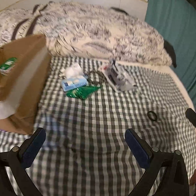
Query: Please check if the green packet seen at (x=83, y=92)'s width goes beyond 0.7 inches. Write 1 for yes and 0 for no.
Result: 1
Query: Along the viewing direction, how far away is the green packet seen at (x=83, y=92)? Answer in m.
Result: That's 0.250 metres.
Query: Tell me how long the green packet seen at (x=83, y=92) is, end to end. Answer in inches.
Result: It's about 3.5 inches long.
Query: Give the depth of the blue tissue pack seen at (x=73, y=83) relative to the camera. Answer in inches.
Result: Somewhere near 10.2 inches.
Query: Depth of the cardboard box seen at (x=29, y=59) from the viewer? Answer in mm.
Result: Somewhere near 161 millimetres.
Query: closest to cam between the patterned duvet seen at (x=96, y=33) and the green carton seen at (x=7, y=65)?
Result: Going with the green carton.
